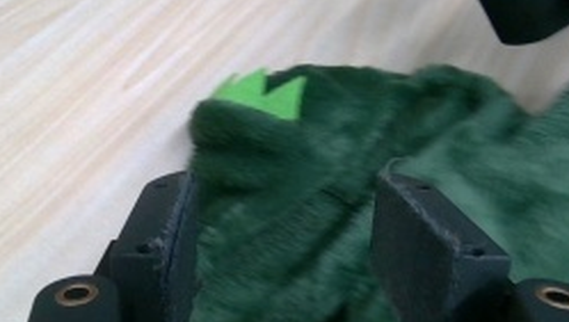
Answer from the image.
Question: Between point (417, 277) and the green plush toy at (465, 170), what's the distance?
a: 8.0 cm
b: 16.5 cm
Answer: a

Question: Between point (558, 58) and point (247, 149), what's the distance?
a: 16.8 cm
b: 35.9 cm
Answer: a

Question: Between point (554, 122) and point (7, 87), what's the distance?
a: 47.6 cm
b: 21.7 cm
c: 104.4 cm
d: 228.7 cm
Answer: b

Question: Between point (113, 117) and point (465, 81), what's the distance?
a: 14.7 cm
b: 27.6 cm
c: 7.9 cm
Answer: a

